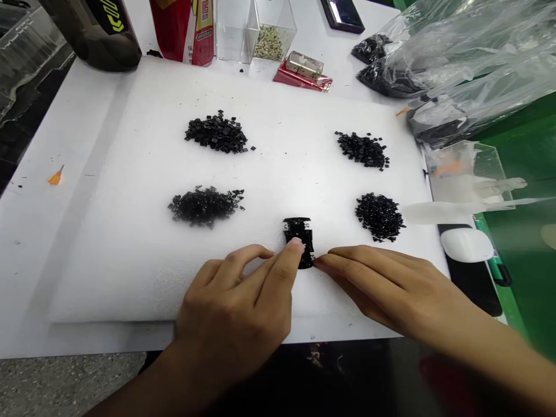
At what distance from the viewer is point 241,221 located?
188 mm

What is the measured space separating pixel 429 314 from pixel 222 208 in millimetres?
182

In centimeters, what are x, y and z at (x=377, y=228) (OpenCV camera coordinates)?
(11.7, 3.2, 24.6)

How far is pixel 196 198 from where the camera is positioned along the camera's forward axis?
0.543ft

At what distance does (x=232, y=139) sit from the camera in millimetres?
203

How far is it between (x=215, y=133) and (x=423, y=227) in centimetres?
31.1

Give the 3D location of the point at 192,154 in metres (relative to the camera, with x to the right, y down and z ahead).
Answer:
(-0.097, -0.081, 0.189)

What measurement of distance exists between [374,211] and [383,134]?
171 mm

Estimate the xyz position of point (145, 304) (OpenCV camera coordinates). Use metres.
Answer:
(-0.116, 0.111, 0.139)

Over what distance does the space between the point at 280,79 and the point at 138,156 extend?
0.272m

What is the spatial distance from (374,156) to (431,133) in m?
0.120

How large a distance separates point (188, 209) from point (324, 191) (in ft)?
0.538

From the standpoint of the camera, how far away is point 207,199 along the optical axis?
0.169 metres

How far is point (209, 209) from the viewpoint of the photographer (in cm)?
17.0

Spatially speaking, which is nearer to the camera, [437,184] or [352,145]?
[352,145]

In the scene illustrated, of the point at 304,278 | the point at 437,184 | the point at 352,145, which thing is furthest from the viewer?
the point at 437,184

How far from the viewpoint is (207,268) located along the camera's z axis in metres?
0.145

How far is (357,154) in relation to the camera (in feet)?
0.881

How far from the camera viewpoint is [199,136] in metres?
0.189

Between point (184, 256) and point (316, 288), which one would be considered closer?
point (184, 256)

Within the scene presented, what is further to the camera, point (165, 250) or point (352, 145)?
point (352, 145)

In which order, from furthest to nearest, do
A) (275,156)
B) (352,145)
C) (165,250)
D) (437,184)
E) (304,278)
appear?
(437,184) > (352,145) > (275,156) > (304,278) > (165,250)

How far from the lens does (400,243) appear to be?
0.833 feet
